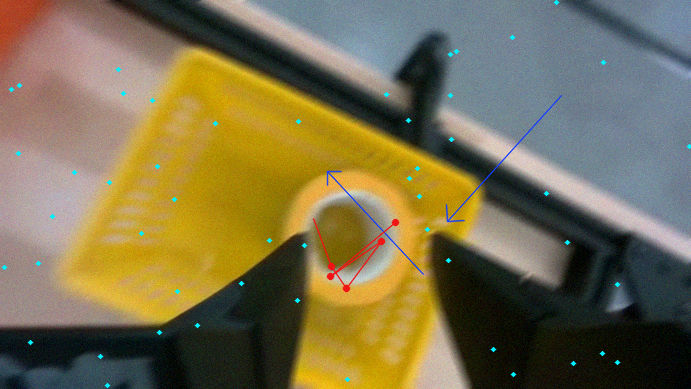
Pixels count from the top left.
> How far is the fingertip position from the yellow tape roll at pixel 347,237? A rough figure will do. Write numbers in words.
Ten centimetres
